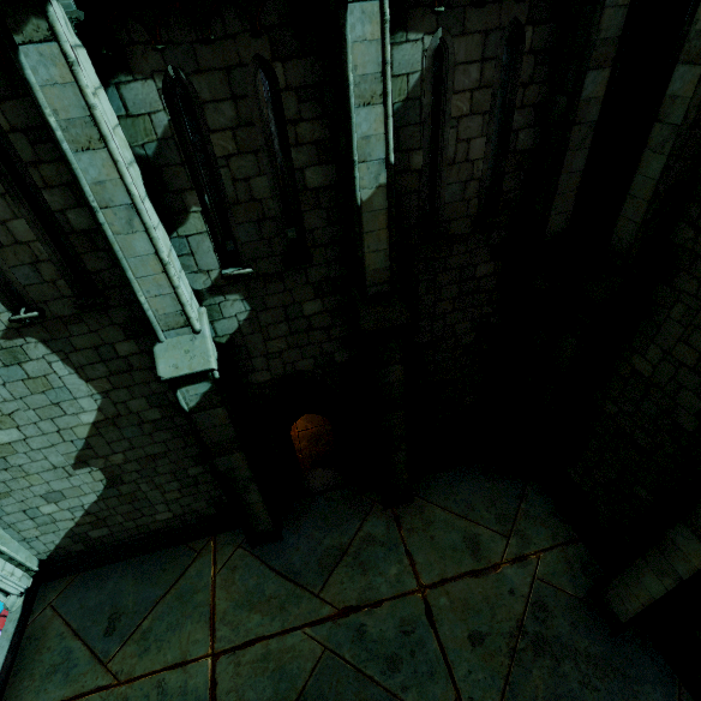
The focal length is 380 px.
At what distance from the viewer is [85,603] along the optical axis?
823cm

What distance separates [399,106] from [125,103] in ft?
10.9

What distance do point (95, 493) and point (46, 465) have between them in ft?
3.83

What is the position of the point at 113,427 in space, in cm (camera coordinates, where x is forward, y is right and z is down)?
(706, -441, 144)

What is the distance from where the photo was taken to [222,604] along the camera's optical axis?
7.99 metres

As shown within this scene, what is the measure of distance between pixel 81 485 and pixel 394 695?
710cm

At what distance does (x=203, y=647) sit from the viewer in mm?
7455

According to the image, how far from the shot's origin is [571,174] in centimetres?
586

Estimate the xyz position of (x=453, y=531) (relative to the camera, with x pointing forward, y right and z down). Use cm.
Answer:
(874, 232, 411)

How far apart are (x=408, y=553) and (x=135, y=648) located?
19.1ft

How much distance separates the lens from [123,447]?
7355 millimetres

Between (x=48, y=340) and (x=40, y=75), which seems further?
(x=48, y=340)

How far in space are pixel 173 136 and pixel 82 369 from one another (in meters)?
4.02

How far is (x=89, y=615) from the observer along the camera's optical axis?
804 centimetres

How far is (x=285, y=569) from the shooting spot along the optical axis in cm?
841

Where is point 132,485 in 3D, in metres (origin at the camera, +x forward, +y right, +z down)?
(7.98, -4.59, 2.84)

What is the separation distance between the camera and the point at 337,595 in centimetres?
794

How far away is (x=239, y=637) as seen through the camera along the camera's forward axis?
296 inches

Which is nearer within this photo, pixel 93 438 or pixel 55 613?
pixel 93 438

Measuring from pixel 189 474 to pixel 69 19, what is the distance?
24.4ft

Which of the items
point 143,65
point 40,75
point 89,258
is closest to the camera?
point 40,75

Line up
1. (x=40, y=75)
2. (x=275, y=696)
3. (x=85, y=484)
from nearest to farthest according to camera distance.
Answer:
(x=40, y=75) < (x=275, y=696) < (x=85, y=484)

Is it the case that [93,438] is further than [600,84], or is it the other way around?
[93,438]
